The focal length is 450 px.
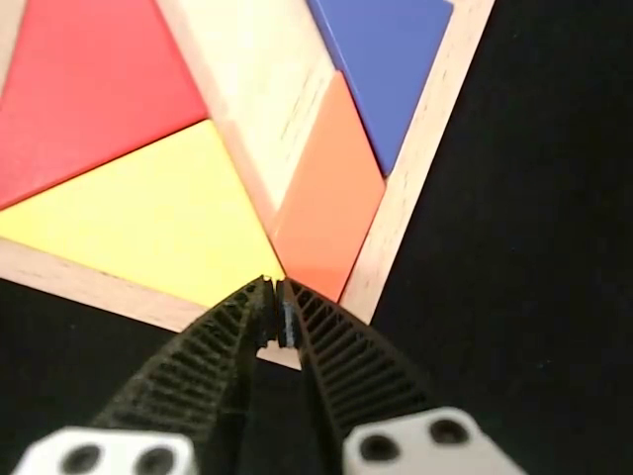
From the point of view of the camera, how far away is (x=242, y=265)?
0.440 feet

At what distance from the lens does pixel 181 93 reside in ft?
0.413

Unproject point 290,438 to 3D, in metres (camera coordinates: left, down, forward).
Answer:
(0.007, 0.068, 0.147)

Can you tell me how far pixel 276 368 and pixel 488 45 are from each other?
0.118 metres

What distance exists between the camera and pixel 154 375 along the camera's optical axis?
0.092 meters

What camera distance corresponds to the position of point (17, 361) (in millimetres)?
135

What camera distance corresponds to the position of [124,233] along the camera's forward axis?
0.428 feet

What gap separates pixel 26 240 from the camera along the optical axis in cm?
12.8

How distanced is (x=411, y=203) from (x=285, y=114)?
46 millimetres

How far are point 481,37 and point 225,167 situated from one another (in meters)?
0.084

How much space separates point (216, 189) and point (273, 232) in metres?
0.021

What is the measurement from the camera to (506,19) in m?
0.132

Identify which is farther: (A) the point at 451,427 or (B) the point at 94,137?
(B) the point at 94,137

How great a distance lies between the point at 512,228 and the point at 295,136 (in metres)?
0.073

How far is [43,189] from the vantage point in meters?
0.127

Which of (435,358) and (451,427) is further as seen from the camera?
(435,358)

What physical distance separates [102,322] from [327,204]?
0.076m

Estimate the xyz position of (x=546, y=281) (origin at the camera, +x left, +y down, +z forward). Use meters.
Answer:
(-0.075, 0.016, 0.144)

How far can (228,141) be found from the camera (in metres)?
0.130

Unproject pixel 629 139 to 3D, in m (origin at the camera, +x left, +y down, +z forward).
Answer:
(-0.099, -0.028, 0.140)

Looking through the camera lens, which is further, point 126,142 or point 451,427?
point 126,142
